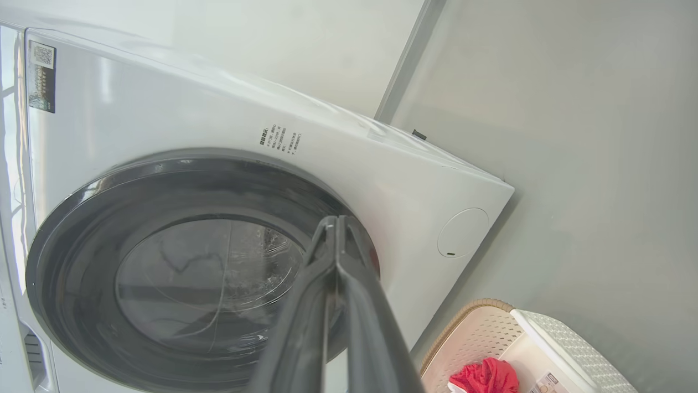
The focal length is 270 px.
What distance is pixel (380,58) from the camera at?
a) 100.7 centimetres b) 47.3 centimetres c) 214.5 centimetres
a)
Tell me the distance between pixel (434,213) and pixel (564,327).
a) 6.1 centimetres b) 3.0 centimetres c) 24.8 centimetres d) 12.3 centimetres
c)
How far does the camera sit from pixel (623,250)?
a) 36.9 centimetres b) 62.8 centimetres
a)
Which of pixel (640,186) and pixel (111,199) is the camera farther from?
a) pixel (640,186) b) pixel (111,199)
a)
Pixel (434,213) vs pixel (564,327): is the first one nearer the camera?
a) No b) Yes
a)
